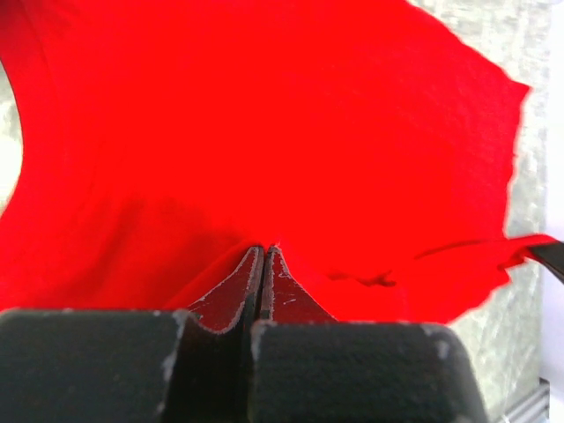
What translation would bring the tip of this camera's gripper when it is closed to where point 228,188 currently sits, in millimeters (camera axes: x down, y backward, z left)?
(-37, -114, 34)

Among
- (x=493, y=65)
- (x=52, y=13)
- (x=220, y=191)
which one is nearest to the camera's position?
(x=52, y=13)

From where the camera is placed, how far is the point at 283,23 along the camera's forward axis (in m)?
0.27

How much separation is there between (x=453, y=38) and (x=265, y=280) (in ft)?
1.47

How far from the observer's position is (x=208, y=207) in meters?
0.26

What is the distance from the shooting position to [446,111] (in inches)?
16.42

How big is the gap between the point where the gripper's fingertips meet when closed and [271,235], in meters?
0.14

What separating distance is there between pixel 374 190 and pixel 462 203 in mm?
175

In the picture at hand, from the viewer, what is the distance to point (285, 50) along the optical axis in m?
0.28

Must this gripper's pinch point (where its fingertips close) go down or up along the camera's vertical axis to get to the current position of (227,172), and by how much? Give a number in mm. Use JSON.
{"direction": "up", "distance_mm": 49}

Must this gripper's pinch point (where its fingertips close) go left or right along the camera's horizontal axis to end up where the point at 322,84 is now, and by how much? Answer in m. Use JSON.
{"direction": "right", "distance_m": 0.042}

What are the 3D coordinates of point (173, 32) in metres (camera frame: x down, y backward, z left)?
(-0.121, -0.227, 0.071)

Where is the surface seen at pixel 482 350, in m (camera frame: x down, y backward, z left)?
(0.200, -0.500, -0.296)

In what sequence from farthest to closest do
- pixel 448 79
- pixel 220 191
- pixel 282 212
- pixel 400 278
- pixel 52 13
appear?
pixel 448 79
pixel 400 278
pixel 282 212
pixel 220 191
pixel 52 13

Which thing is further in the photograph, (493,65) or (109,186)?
(493,65)

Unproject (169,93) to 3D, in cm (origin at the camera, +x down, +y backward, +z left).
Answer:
(-7.9, -22.7, 7.4)

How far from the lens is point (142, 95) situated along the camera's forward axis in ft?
0.71

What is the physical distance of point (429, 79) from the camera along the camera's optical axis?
0.39m

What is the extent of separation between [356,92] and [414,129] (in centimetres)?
9.7

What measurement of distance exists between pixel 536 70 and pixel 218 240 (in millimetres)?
620

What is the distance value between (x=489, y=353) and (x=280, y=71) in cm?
51.1

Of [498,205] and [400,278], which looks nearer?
[400,278]

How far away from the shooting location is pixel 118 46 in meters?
0.21

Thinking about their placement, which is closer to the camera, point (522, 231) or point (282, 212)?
point (282, 212)

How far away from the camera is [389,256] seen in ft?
1.21

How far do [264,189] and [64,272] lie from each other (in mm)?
149

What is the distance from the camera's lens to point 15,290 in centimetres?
18.6
